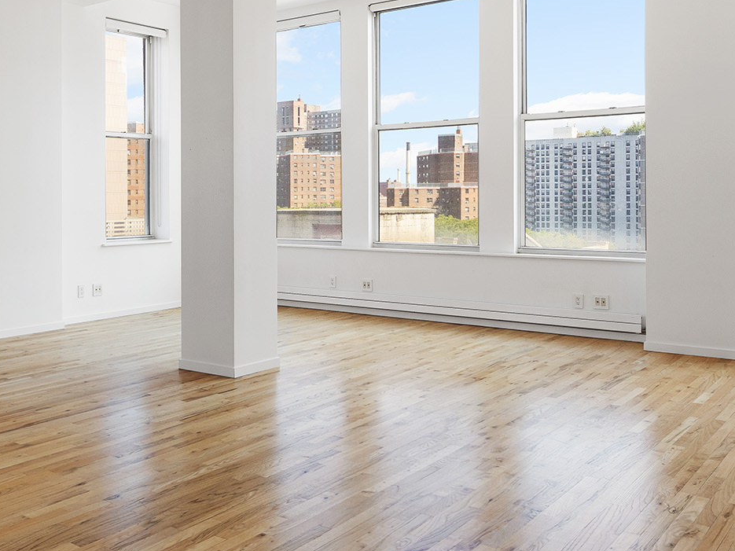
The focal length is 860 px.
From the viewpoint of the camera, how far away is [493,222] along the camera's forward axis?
25.3 ft

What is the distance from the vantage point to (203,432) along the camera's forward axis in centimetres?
408

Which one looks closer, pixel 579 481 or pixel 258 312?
pixel 579 481

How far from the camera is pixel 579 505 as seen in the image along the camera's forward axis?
3407 mm

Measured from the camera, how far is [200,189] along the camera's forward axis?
5.32 m

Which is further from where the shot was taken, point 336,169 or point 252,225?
point 336,169

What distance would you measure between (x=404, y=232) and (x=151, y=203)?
241 cm

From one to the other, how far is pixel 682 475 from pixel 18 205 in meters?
4.85

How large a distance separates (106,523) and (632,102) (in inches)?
220

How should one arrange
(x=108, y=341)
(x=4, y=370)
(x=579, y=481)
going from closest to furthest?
1. (x=579, y=481)
2. (x=4, y=370)
3. (x=108, y=341)

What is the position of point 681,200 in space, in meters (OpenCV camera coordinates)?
(2.09, -0.56, 6.51)

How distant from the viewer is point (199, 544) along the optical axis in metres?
2.82

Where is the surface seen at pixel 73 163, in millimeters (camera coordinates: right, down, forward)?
(-2556, -957, 7177)

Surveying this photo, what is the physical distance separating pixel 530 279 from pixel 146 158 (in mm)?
3621

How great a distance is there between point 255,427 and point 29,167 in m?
3.49

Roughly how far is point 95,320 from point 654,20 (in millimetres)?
4971

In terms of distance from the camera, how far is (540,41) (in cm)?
743

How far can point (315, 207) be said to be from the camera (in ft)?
28.4

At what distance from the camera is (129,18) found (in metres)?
7.58

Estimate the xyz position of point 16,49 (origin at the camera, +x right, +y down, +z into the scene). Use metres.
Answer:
(-2.74, -1.76, 6.27)

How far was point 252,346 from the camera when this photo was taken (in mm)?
5441

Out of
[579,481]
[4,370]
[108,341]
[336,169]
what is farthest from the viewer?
[336,169]

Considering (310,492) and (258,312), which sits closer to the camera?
(310,492)
